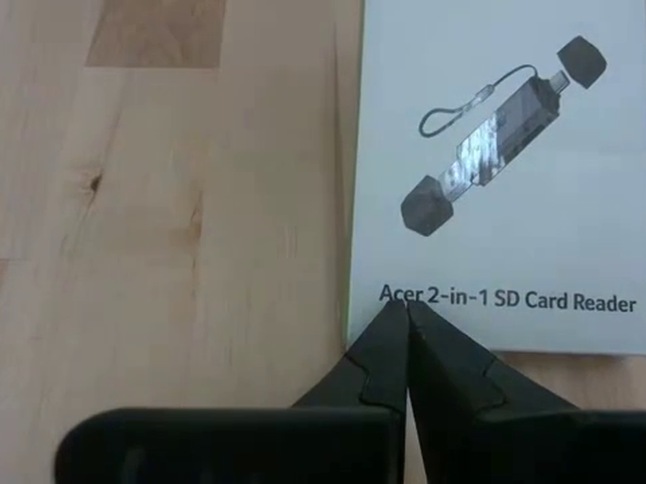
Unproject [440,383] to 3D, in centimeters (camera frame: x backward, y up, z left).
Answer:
(-7.1, -2.3, -2.0)

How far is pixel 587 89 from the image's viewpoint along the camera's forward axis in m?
0.11

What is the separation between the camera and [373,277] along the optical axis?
0.10 meters

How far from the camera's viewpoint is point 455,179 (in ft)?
0.34

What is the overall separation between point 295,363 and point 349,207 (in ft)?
0.13

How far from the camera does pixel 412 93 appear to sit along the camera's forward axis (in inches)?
4.44

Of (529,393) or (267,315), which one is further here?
(267,315)

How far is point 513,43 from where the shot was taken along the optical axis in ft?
0.35

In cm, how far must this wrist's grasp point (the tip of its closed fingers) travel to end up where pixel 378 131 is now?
4.9

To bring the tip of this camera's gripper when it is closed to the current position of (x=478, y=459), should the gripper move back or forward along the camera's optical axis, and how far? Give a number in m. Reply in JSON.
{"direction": "back", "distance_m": 0.052}

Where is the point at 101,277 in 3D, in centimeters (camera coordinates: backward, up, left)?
(-10.5, -0.8, 5.0)

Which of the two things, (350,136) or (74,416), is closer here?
(74,416)

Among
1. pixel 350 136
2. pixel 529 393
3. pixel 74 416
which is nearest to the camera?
pixel 529 393

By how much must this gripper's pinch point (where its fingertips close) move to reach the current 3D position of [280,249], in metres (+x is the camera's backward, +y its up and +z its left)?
(-0.001, 0.017, 0.031)

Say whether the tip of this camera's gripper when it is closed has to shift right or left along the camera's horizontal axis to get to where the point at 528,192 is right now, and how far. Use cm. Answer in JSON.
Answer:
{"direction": "right", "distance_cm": 2.9}

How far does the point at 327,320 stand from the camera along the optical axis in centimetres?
10.1

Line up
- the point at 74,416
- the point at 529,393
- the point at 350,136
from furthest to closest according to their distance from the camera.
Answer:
1. the point at 350,136
2. the point at 74,416
3. the point at 529,393

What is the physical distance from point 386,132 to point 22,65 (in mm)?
101

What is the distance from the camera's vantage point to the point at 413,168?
0.11m

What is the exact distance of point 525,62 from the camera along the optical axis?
10.7 centimetres

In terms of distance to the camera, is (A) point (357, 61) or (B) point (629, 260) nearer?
(B) point (629, 260)

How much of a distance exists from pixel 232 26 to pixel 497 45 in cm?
7.7

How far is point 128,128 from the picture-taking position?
0.12 metres

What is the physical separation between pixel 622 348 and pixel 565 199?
0.04 meters

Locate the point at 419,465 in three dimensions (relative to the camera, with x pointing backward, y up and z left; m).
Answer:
(-0.091, -0.048, -0.021)

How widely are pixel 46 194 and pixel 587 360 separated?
0.453 ft

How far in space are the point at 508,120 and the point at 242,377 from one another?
8.8 centimetres
